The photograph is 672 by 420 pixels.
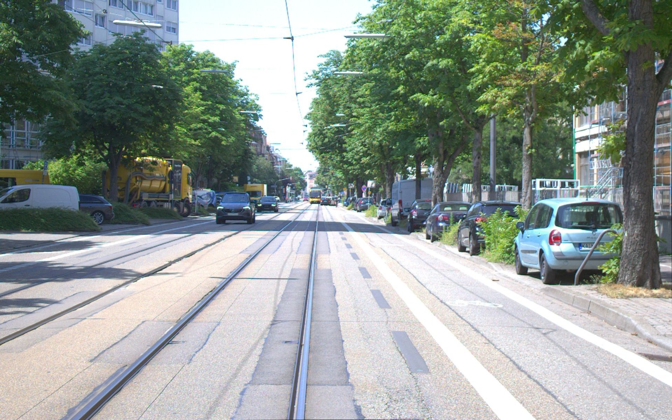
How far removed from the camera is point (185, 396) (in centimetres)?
914

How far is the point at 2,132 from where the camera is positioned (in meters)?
45.1

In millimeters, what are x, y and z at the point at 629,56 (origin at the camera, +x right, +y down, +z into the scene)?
(4451, -2234, 18048)

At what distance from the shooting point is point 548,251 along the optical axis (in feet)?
73.7

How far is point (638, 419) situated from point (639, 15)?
34.0ft

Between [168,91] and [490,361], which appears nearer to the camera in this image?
[490,361]

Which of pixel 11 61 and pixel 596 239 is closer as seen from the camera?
pixel 596 239

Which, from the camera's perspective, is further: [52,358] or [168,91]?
[168,91]

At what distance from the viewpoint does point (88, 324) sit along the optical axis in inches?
545

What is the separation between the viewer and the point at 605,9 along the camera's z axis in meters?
18.6

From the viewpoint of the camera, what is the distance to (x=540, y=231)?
77.7 ft

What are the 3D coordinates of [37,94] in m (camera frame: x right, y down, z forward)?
(-11.77, -4.40, 47.64)

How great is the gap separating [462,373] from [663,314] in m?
6.03

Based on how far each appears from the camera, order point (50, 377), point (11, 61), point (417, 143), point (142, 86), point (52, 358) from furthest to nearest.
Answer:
point (142, 86) > point (417, 143) > point (11, 61) > point (52, 358) > point (50, 377)

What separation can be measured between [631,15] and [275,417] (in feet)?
38.3

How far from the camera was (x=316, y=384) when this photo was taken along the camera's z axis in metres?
9.68

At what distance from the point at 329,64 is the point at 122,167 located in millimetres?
16565

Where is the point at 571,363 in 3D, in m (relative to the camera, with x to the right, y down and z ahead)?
(2.29, 1.51, 11.53)

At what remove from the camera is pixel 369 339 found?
12768mm

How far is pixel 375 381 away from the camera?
9.94 m

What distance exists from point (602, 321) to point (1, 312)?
7.87 metres

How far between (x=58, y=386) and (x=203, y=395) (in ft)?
3.92

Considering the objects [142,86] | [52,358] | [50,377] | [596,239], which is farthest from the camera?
[142,86]
